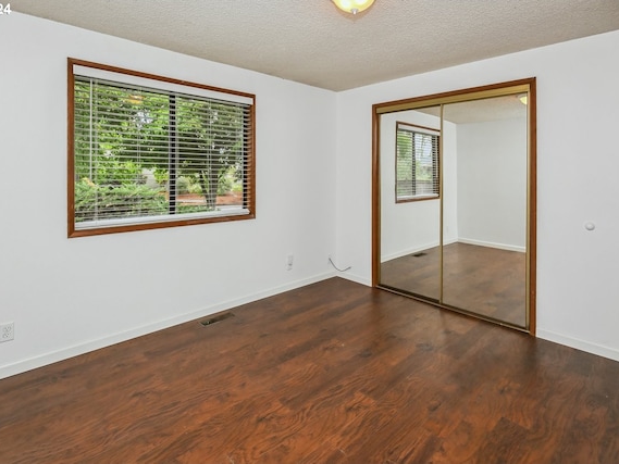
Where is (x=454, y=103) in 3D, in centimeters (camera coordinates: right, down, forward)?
(140, -124, 357)

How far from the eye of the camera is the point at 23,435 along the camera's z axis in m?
1.94

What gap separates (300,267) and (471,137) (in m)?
2.35

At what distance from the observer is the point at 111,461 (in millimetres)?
1769

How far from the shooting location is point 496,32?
2684mm

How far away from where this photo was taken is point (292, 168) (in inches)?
168

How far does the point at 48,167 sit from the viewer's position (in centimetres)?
261

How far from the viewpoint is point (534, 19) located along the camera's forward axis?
8.08ft

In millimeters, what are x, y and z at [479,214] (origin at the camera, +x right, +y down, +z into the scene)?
(1697, -173, 3695)

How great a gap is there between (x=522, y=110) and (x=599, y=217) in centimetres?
108

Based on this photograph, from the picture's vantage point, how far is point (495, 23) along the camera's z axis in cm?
254

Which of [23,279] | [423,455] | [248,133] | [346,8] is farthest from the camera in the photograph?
[248,133]

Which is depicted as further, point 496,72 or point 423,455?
point 496,72

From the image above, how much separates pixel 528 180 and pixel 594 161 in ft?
1.53

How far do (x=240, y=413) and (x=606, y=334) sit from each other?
273 centimetres

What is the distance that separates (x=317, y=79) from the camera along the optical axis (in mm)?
4075

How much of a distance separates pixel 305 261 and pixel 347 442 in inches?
108

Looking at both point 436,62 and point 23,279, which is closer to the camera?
point 23,279

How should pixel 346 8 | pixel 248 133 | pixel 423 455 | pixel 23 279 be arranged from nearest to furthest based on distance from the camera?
pixel 423 455
pixel 346 8
pixel 23 279
pixel 248 133

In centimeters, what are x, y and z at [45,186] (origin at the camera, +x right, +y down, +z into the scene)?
(-186, -32, 261)

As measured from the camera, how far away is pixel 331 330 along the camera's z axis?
327cm

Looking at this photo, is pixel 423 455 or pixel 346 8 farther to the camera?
pixel 346 8

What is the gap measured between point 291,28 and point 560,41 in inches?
82.2
